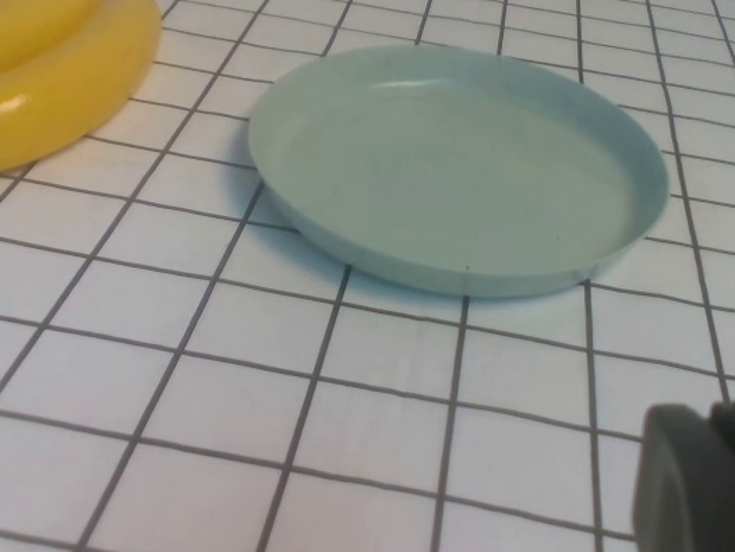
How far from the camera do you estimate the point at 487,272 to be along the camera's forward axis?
0.325 m

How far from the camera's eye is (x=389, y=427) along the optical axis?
289mm

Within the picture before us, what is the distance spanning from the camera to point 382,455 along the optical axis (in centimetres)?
27.8

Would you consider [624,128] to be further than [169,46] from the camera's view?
No

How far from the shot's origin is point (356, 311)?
1.098ft

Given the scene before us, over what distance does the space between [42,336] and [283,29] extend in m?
0.274

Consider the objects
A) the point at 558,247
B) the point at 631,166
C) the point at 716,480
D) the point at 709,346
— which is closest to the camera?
the point at 716,480

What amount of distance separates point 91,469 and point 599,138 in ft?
0.956

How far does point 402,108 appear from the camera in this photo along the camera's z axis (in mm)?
447

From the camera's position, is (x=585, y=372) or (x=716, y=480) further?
(x=585, y=372)

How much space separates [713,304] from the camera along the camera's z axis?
1.160 feet

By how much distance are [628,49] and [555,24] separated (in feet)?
0.167

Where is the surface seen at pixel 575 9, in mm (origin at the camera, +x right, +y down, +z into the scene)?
(140, -180, 581)

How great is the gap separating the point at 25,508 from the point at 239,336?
0.316ft

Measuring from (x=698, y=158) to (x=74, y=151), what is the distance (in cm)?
31.0

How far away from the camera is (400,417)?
0.293 meters

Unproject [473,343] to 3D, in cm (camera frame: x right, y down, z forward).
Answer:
(4.1, 2.6, 32.5)

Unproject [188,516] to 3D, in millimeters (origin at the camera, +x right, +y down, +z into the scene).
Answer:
(-54, 73, 255)

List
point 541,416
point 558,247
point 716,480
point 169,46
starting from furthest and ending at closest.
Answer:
point 169,46 > point 558,247 > point 541,416 > point 716,480

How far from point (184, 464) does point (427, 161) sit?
203 mm

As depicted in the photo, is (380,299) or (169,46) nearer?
(380,299)

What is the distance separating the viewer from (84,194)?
0.376 meters

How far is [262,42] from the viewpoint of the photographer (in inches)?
19.75
